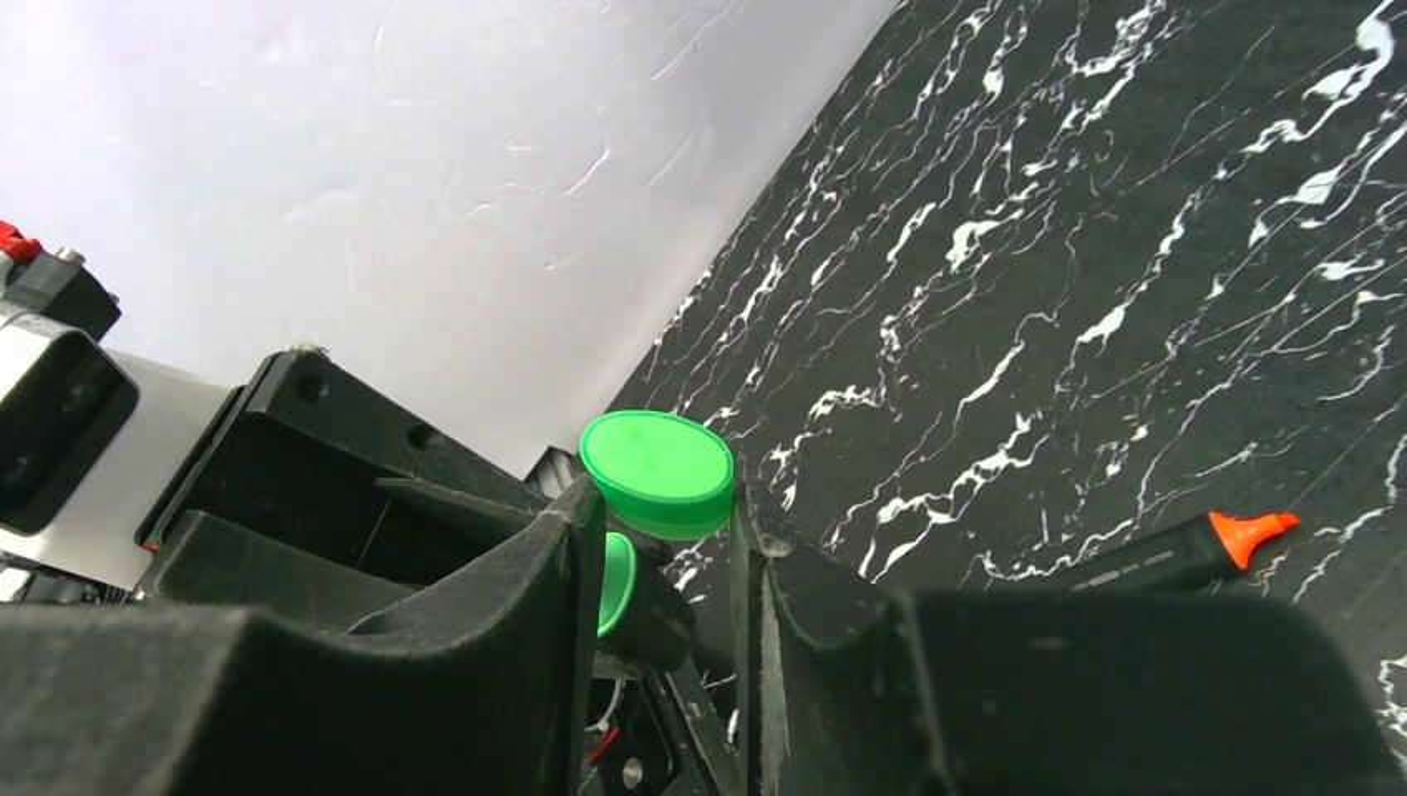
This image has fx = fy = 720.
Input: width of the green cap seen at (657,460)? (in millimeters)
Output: About 23 millimeters, judging by the image.
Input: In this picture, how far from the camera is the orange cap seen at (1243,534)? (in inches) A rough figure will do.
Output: 12 inches from the camera.
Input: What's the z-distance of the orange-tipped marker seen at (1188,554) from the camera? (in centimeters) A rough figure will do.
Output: 31 centimeters or so.
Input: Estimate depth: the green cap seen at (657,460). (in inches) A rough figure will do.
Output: Depth: 5 inches.
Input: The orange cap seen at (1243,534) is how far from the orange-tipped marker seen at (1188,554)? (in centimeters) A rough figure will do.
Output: Estimated: 2 centimeters.
